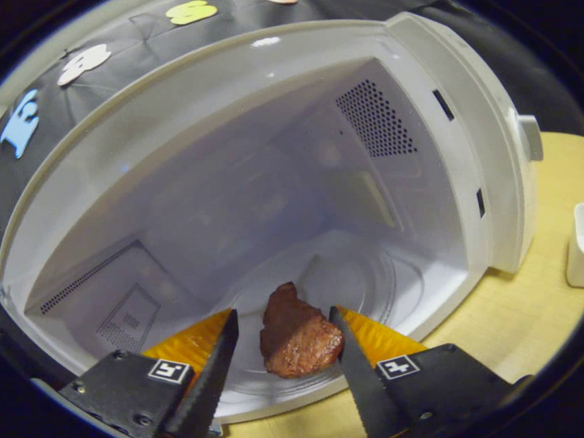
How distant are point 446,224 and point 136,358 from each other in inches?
8.29

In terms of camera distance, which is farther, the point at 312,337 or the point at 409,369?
the point at 312,337

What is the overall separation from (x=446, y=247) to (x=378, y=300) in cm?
8.2

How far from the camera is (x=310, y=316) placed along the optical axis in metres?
0.121

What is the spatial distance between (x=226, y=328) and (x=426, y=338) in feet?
0.570

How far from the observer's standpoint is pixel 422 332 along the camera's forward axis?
0.450ft

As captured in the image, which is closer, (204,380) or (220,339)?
(204,380)

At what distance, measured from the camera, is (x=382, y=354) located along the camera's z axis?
0.249 feet

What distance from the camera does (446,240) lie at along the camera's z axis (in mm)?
149

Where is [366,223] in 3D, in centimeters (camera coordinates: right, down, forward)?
(8.7, 0.5, 24.3)

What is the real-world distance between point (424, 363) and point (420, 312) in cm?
10.6

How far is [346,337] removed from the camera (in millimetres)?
103

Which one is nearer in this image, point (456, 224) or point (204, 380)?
point (204, 380)

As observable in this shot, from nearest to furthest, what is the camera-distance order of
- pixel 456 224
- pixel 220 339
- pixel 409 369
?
pixel 409 369 < pixel 220 339 < pixel 456 224

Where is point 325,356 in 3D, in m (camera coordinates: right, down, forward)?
(0.020, 0.083, 0.095)

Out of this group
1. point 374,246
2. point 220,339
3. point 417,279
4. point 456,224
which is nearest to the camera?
point 220,339

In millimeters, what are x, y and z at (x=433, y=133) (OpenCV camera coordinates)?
(86, -58, 101)

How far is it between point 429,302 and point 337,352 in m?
0.106

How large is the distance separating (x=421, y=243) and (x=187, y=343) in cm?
20.4

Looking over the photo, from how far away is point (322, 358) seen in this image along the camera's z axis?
94 millimetres

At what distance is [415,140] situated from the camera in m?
0.115

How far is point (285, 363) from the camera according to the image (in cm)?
9.7

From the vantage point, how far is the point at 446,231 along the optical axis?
14.4 centimetres
